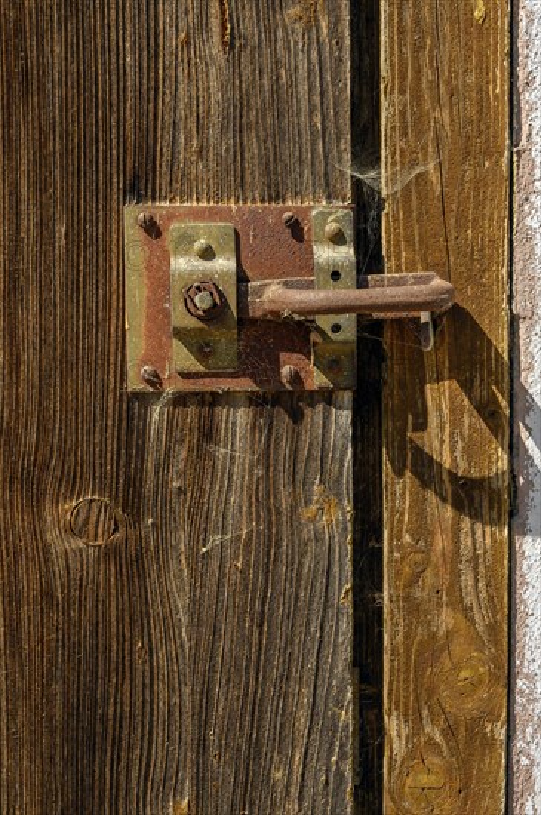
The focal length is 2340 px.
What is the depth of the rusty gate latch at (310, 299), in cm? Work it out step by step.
Edges: (124, 297), (455, 297)
True size ≈ 20.8 cm
Size in the image = 455 - 124 = 331 px
Depth = focal length × true size / size in the image = 2340 × 20.8 / 331 = 147.0 cm
